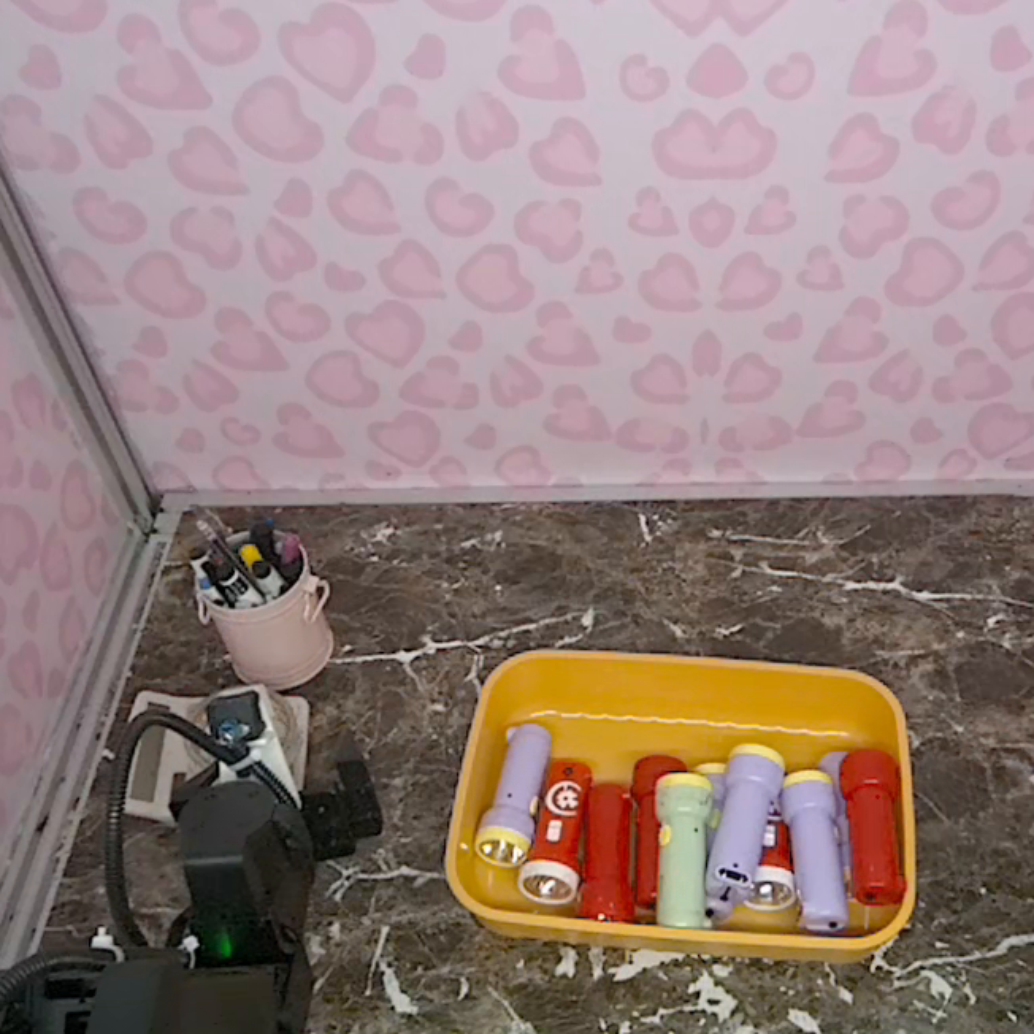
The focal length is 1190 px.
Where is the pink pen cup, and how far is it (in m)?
(278, 643), 1.055 m
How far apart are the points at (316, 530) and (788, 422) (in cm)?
49.5
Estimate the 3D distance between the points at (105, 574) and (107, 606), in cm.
3.7
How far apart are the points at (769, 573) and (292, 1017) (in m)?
0.635
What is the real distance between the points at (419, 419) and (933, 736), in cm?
59.1
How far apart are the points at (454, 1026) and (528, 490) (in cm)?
57.6
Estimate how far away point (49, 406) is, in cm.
111.6
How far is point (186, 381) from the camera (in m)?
1.161
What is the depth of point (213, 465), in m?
1.243
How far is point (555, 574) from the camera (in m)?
1.168
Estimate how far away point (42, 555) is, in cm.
110.2
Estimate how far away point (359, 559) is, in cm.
119.1
